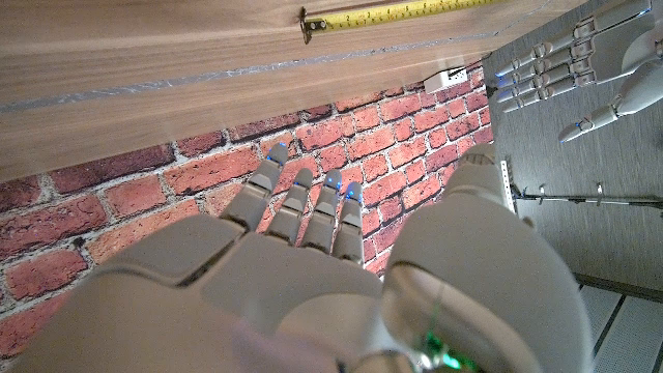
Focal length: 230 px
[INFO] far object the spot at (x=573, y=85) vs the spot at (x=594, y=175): the spot at (x=594, y=175)
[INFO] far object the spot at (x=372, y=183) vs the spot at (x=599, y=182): the spot at (x=599, y=182)
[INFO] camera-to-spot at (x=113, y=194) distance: 42.7 cm
